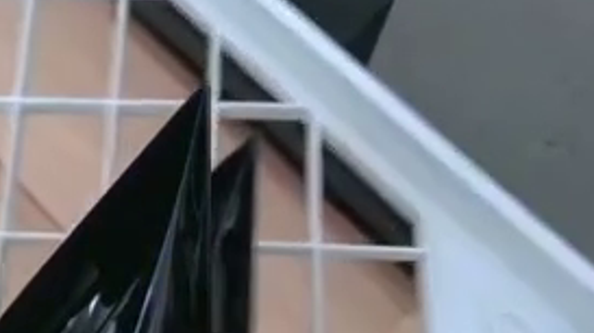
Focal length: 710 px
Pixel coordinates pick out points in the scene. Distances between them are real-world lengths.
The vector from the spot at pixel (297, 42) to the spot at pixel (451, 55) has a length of 1159 mm.
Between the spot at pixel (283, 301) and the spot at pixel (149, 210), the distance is 198 mm.
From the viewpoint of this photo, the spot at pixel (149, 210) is 123 mm away.
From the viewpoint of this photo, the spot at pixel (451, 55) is 1302 mm away.
